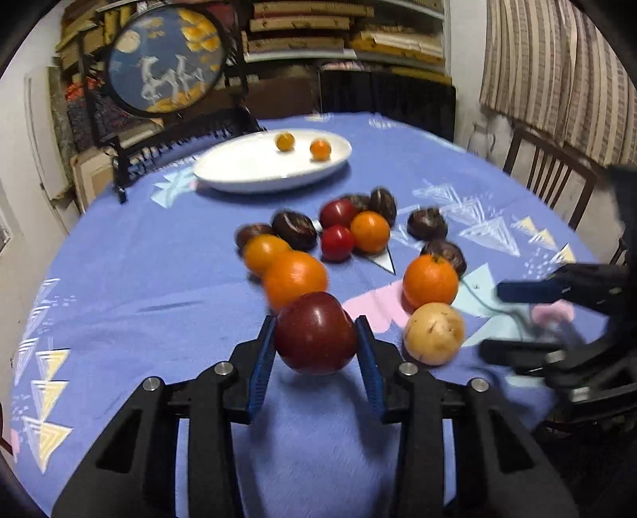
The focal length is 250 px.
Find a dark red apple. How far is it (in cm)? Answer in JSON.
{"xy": [315, 333], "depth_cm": 10.0}
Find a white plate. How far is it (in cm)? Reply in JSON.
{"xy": [249, 162], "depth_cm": 40.4}
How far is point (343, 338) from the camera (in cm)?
10.4
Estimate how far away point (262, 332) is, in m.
0.102
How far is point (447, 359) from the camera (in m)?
0.130
